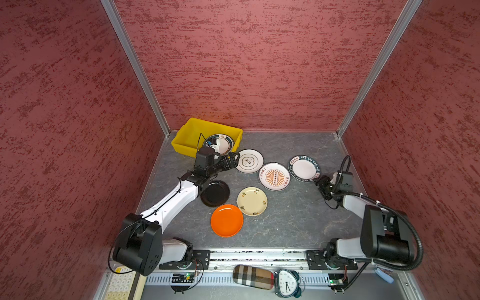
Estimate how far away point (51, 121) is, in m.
0.52
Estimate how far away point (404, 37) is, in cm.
79.7
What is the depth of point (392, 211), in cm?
48.9
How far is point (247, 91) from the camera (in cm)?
103.7
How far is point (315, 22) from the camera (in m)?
0.78
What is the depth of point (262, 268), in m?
0.74
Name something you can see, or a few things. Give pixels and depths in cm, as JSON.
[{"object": "black plate", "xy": [215, 190], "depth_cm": 93.3}, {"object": "cream yellow plate", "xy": [251, 201], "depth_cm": 91.6}, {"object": "plaid glasses case", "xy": [252, 276], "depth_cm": 68.4}, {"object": "teal alarm clock", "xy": [287, 285], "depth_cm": 66.4}, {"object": "orange sunburst plate", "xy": [273, 176], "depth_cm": 101.9}]
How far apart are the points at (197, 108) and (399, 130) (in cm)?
105.6
